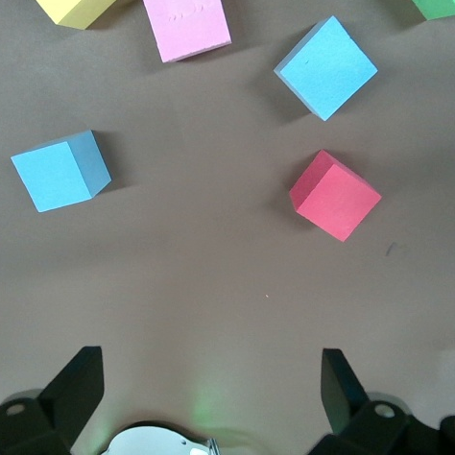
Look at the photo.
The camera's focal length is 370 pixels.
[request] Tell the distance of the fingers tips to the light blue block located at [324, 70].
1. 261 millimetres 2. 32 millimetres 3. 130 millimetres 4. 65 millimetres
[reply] 1. 261 millimetres
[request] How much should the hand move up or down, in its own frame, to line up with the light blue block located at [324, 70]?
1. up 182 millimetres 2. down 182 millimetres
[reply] 1. up 182 millimetres
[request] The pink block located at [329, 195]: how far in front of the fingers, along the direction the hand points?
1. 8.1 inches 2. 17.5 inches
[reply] 1. 8.1 inches
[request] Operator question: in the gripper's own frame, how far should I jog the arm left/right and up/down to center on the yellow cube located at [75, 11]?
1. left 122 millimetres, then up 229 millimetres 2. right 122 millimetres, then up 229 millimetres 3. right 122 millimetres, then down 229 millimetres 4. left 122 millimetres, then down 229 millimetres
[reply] 1. left 122 millimetres, then up 229 millimetres
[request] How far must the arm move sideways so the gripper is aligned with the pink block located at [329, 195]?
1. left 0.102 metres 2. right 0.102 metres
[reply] 2. right 0.102 metres
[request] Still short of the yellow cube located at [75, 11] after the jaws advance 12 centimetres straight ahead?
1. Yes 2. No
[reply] 1. Yes
